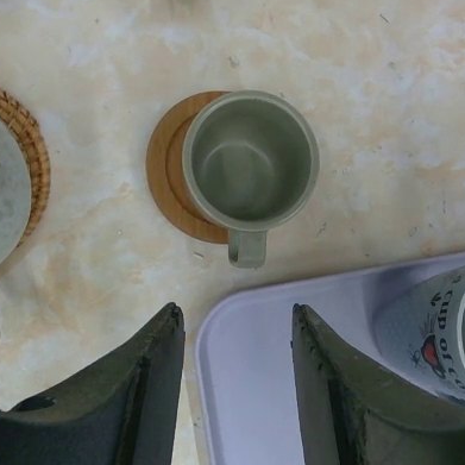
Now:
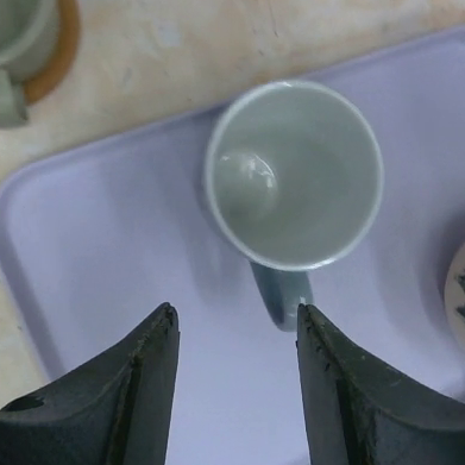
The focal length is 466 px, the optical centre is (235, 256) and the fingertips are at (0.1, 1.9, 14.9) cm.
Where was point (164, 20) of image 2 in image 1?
[359, 188]
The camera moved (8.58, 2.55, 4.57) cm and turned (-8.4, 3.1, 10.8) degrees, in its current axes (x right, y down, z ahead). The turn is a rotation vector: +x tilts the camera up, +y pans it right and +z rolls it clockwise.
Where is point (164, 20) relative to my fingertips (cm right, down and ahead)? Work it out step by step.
Match in image 1: (359, 188)
Lens distortion: small
Without the rotation = (359, 188) rotated by (8.4, -3.1, -10.8) degrees = (315, 97)
Disparity in x = 315 - 164 = 151 px
Pixels from centre = 315 - 235 = 80 px
Depth = (focal length * move right - pixels from centre * move ahead) / disparity = (466 * 8.58 - 80 * 4.57) / 151 = (3998.28 - 365.6) / 151 = 3632.68 / 151 = 24.1 cm
Right of the camera ~ -3.7 cm
Down from the camera ~ -12.4 cm
Offset = (right, down, depth) - fingertips = (-3.7, -12.4, 24.1) - (0.1, 1.9, 14.9) = (-3.8, -14.3, 9.2) cm
If I closed now, would that point be between the fingertips? no
